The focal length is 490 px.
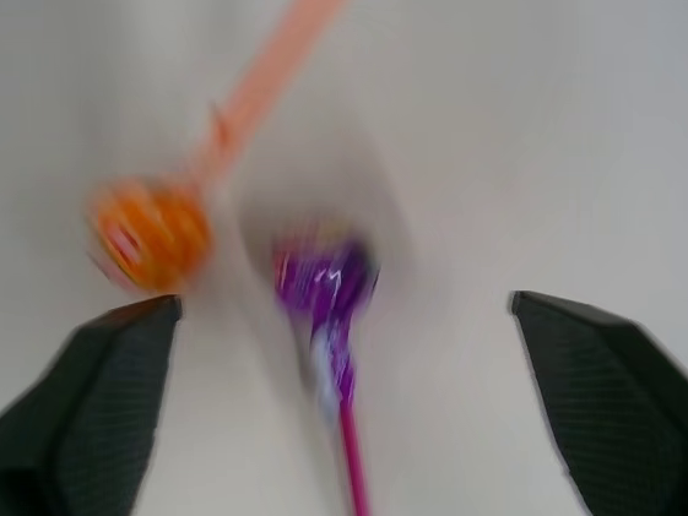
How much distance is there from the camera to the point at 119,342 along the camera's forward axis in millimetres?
70

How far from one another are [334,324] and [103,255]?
0.058 meters

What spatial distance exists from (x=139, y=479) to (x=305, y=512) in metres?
0.060

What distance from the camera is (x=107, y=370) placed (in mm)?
66

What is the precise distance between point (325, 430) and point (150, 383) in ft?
0.191

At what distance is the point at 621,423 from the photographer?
69 mm

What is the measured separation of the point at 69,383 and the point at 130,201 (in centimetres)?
5.7

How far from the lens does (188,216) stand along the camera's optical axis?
4.52 inches

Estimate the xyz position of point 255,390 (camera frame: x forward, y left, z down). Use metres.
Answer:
(0.123, 0.023, 0.034)

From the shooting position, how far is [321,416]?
12.7 centimetres

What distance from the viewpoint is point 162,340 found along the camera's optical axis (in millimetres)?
90

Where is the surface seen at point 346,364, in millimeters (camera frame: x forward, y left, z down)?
(125, -1, 28)

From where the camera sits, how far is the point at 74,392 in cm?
6.1

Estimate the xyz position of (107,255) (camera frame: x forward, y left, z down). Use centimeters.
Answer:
(10.9, 5.5, -0.1)

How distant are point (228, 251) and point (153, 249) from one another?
0.019 metres

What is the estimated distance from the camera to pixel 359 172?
0.133 metres

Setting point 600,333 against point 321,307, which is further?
point 321,307

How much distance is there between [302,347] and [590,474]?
0.235ft

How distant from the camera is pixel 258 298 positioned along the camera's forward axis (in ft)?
0.406
